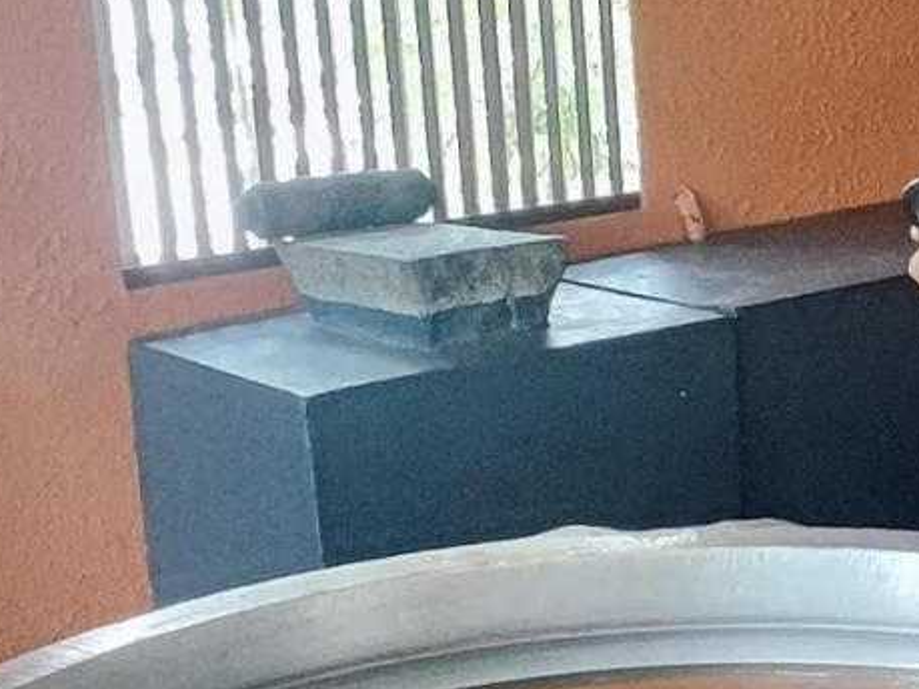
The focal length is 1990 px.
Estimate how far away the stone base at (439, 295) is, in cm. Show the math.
Endpoints: (281, 263), (568, 263)
Real size ≈ 32.2 cm
Apparent size = 568 - 281 = 287 px
Depth = focal length · real size / apparent size = 1990 · 32.2 / 287 = 223.3 cm
